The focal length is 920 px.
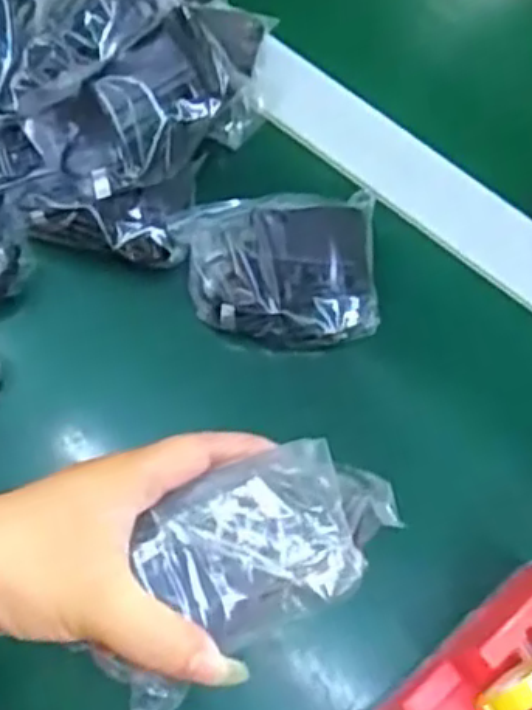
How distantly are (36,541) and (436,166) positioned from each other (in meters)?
0.392

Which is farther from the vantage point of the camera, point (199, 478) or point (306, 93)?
point (306, 93)

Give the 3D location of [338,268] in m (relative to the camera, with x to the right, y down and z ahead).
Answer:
(0.043, -0.051, 0.543)

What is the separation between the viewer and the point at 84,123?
1.834 ft

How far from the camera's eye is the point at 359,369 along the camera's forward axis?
2.035 feet

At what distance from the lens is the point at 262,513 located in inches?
13.23

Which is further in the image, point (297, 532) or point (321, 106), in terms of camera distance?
point (321, 106)

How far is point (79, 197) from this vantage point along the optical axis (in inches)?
21.34

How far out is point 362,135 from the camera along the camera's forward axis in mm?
612

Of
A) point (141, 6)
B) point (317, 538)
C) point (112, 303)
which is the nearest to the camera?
point (317, 538)

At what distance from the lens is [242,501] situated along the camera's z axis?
0.341 metres

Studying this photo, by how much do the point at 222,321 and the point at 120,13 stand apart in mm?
192

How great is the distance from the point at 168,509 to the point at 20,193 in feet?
0.921

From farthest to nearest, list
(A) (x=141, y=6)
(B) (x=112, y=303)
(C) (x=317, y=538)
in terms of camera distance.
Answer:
(B) (x=112, y=303), (A) (x=141, y=6), (C) (x=317, y=538)

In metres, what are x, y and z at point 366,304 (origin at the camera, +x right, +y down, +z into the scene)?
(0.060, -0.030, 0.547)

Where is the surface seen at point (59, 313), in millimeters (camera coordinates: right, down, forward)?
(-132, -26, 583)

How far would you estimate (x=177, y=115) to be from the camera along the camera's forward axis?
54.0 centimetres

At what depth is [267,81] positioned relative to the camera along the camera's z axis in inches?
24.18

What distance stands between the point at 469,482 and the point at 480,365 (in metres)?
0.078

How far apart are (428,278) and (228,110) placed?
0.540 feet

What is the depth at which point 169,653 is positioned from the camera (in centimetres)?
31.9

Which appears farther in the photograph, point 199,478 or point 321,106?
point 321,106
